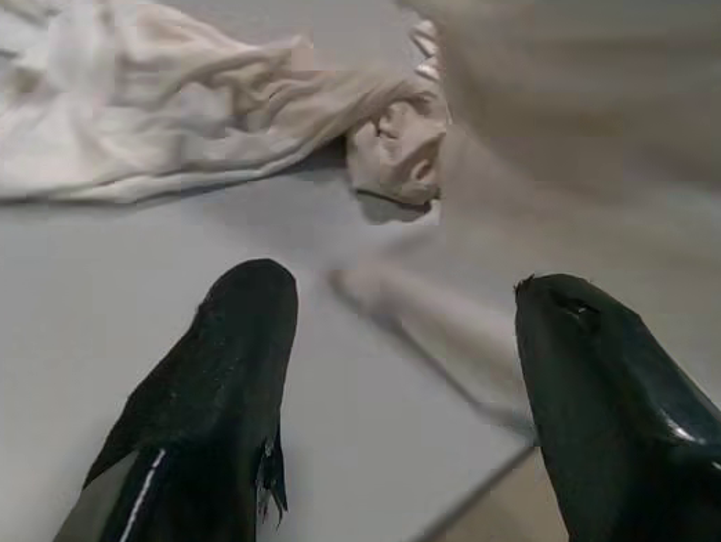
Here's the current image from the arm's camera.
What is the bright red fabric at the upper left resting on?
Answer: The fabric at the upper left is off-white rather than bright red, and it rests on a pale flat surface.
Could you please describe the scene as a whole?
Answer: The view looks down past two dark gripper fingers, one on each side, towards a pale flat surface. Crumpled off-white fabric lies across the upper left, and a blurred expanse of light beige fabric covers much of the right side. An edge of the surface is visible near the bottom, with a tan area beyond it.
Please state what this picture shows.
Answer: The picture shows two dark gripper fingers above a pale flat surface on which light-coloured fabric is lying.
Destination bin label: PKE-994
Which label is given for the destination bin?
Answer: The destination bin label is PKE-994.
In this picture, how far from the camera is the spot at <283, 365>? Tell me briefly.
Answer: Somewhere near 8.2 cm.
